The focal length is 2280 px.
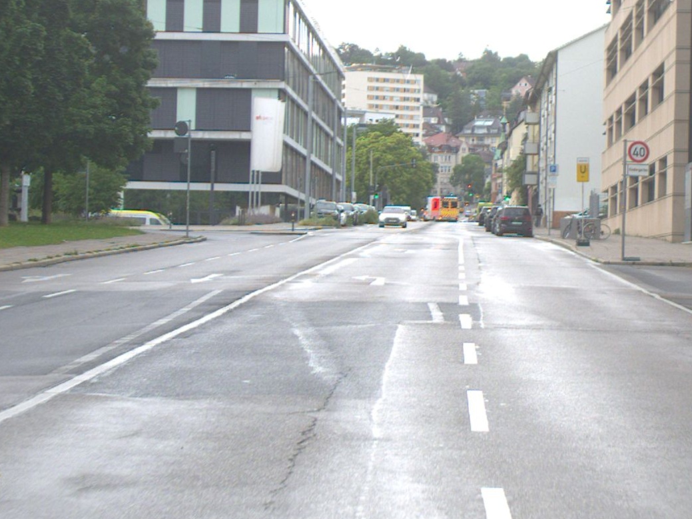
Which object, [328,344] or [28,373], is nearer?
[28,373]

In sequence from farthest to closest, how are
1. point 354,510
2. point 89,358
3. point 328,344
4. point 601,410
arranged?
1. point 328,344
2. point 89,358
3. point 601,410
4. point 354,510

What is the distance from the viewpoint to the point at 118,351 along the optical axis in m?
22.1

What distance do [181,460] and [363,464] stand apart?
3.63 ft

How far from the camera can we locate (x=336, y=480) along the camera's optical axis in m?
12.4

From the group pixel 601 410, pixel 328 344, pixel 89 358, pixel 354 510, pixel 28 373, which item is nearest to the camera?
pixel 354 510

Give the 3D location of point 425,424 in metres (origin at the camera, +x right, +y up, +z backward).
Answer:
(0.54, -1.10, -15.40)

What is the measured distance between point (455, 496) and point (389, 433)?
3.07m

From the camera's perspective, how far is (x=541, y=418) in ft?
52.6

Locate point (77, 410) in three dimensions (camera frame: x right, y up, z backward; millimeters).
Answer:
(-1888, -1059, -16026)

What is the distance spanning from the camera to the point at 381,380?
62.2 ft

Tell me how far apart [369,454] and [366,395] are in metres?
3.93

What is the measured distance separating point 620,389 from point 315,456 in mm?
5781

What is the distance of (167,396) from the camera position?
17538mm

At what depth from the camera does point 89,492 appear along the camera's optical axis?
11885mm

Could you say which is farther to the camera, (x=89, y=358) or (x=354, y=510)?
(x=89, y=358)

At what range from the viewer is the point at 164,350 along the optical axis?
22.1m

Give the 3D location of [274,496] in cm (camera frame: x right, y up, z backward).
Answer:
(-37, -120, -1164)

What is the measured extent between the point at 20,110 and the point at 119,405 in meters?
62.5

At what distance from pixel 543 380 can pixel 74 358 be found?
4.57m

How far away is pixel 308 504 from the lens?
447 inches

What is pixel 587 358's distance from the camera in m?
21.9

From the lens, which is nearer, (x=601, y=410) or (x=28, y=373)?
(x=601, y=410)
